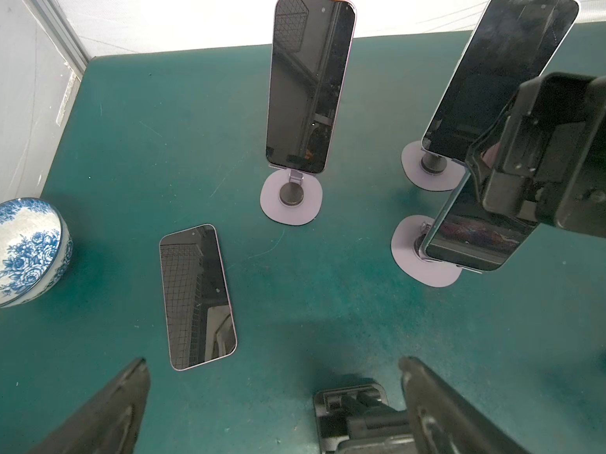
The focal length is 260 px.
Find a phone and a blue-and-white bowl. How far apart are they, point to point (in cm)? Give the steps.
Phone: pixel (197, 296), depth ≈ 29.7 cm
Blue-and-white bowl: pixel (5, 253), depth ≈ 31.4 cm
Offset across the image ≈ 24.0 cm
Depth offset = 31.4 - 29.7 = 1.7 cm
Total distance = sqrt(offset across the image^2 + depth offset^2) = sqrt(24.0^2 + 1.7^2) = 24.1 cm
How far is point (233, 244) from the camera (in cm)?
32.8
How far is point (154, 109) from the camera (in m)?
0.431
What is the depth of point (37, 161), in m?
0.412
